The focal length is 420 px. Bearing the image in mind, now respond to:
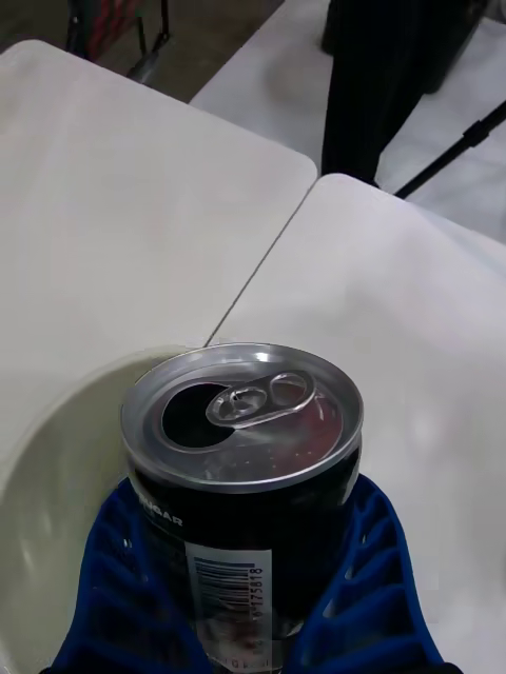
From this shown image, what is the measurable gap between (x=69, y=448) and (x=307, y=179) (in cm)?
51.2

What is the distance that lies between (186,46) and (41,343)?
2.088 meters

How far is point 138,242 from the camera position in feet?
1.877

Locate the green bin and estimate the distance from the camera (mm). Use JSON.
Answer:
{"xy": [63, 473], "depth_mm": 288}

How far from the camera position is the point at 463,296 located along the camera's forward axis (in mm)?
555

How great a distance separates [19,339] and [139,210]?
241 millimetres

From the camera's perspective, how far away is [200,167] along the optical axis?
63.0 centimetres

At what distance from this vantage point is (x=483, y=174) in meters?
1.729

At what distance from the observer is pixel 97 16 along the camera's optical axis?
79.2cm

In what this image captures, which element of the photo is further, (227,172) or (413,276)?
(227,172)

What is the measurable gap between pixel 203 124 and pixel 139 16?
504mm

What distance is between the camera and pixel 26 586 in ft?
0.782

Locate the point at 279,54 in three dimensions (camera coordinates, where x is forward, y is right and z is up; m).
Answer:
(2.025, 0.139, 1.408)

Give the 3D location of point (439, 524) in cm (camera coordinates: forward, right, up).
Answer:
(44.2, 20.1, -20.0)

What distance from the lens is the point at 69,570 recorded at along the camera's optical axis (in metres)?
0.284

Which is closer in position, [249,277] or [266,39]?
[249,277]

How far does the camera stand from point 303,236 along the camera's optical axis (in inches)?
23.00

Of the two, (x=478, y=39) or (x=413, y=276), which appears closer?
(x=413, y=276)
